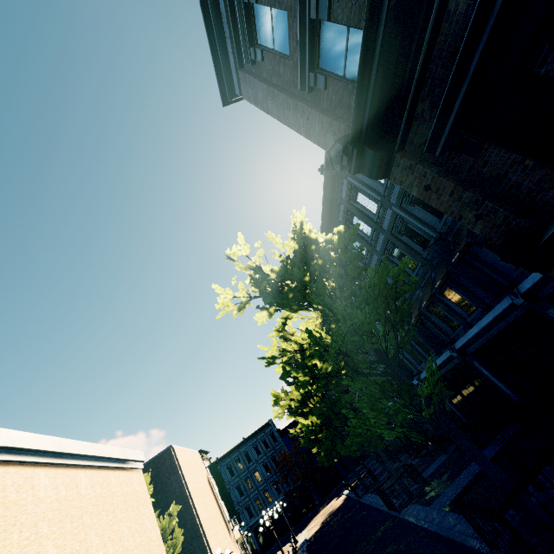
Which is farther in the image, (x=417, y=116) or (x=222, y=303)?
(x=222, y=303)

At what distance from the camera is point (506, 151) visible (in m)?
4.55

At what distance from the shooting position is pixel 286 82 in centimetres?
817

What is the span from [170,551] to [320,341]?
1900 centimetres

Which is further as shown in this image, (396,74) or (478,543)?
(478,543)

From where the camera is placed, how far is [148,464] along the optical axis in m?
23.3

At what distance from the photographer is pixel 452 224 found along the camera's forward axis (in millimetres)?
10438

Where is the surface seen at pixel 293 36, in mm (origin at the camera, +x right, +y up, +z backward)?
(430, 6121, -7059)

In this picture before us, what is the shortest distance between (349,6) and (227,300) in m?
7.66

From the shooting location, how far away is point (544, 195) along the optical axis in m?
4.41

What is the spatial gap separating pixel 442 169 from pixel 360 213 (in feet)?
30.1

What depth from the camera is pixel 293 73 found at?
773 centimetres

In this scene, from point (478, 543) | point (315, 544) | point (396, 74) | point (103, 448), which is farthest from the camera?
point (315, 544)

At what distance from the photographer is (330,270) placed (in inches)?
343

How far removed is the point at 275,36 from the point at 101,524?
19.2 m

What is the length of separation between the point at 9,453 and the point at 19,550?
2896mm

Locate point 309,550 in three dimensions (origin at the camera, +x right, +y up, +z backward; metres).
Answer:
(2.46, -20.67, -20.97)

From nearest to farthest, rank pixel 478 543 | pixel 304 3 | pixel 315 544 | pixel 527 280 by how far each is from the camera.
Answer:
pixel 304 3 → pixel 478 543 → pixel 527 280 → pixel 315 544

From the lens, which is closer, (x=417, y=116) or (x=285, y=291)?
(x=417, y=116)

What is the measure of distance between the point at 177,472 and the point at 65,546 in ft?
48.3

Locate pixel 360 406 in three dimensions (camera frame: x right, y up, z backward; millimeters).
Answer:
(2610, -4044, -8656)

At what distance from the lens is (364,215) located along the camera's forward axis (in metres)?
14.5

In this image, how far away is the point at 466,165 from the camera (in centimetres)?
519
